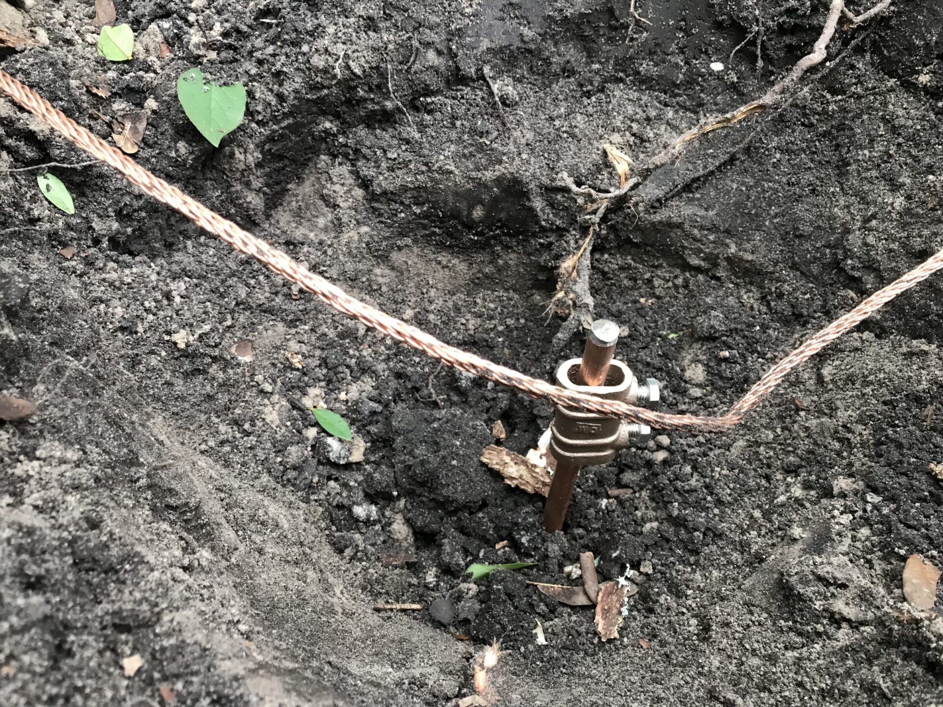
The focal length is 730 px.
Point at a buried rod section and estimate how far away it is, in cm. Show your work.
Position in the image: (585, 376)
Edge pixels: (549, 530), (607, 319)
Span in the image = √((607 - 549)² + (530 - 319)²) = 219 px
Actual span ≈ 11.5 cm
Depth = focal length × actual span / span in the image = 730 × 11.5 / 219 = 38.3 cm
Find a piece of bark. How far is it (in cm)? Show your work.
Position in the image: (517, 470)
Edge pixels: (483, 450), (549, 489)
Span in the image = √((549 - 483)² + (489 - 450)²) = 77 px
Actual span ≈ 5.3 cm
Depth = focal length × actual span / span in the image = 730 × 5.3 / 77 = 50.2 cm
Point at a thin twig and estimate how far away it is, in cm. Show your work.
Position in the image: (397, 99)
Edge pixels: (387, 59), (417, 135)
Span in the image = √((417 - 387)² + (135 - 59)²) = 82 px
Actual span ≈ 6.1 cm
Depth = focal length × actual span / span in the image = 730 × 6.1 / 82 = 54.3 cm
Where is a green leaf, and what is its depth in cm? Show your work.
Position in the image: (210, 105)
Edge pixels: (180, 76), (235, 127)
Span in the image = √((235 - 180)² + (127 - 76)²) = 75 px
Actual span ≈ 5.2 cm
Depth = focal length × actual span / span in the image = 730 × 5.2 / 75 = 50.6 cm
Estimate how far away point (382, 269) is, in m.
0.57
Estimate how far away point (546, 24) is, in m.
0.59
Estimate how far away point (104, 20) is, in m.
0.51
